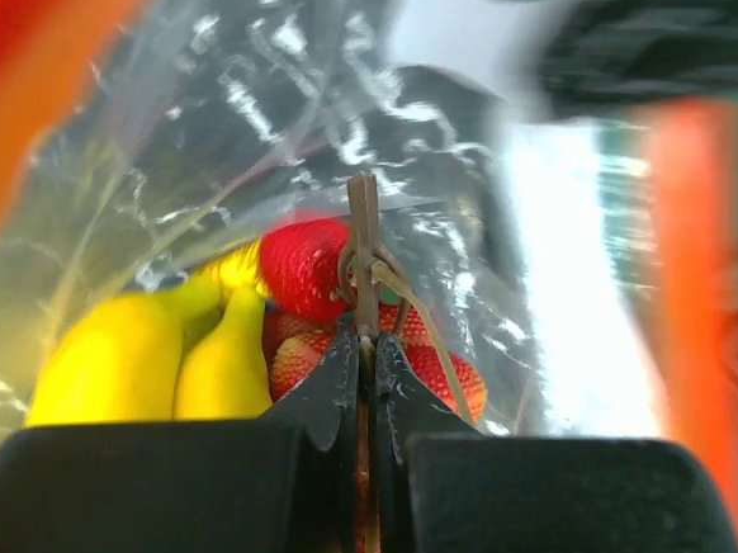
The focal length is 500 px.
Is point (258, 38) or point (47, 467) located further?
point (258, 38)

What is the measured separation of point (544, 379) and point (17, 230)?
29.5 cm

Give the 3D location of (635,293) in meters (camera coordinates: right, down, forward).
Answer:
(0.163, 0.010, 0.296)

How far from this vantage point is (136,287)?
0.845 ft

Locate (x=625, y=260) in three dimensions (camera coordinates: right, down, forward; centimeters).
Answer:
(15.6, -1.0, 29.6)

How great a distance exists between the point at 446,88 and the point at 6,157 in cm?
24.6

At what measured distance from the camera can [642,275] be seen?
0.30 meters

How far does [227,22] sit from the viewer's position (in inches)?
11.34

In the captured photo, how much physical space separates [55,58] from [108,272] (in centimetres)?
12.2

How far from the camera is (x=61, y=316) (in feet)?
0.82

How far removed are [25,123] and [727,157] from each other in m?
0.41

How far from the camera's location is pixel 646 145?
0.30m

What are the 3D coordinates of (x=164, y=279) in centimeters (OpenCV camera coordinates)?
(-10.7, 0.2, 26.0)

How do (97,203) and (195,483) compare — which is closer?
(195,483)

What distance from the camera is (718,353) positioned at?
29.7 cm

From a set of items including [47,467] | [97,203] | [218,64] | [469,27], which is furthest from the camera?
[469,27]

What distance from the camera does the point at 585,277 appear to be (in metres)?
0.29

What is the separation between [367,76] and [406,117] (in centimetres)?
3.4

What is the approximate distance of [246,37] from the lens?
11.35 inches

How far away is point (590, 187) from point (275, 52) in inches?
8.02

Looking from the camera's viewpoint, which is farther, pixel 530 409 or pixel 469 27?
pixel 469 27

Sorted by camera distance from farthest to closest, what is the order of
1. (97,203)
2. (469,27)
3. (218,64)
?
(469,27) → (218,64) → (97,203)

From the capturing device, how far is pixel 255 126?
0.921 feet
